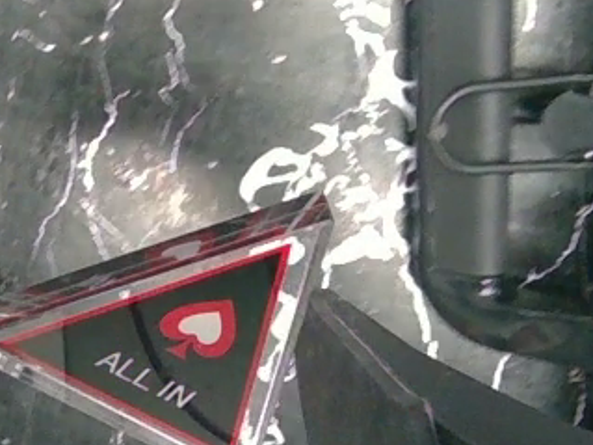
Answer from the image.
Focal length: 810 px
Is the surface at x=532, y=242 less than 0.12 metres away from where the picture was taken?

No.

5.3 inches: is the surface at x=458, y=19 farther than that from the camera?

Yes.

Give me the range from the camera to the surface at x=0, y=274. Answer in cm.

Roughly 26 centimetres.

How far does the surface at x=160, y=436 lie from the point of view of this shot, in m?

Roughly 0.16 metres.

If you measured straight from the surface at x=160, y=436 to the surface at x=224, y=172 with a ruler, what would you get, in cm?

Roughly 12 centimetres.

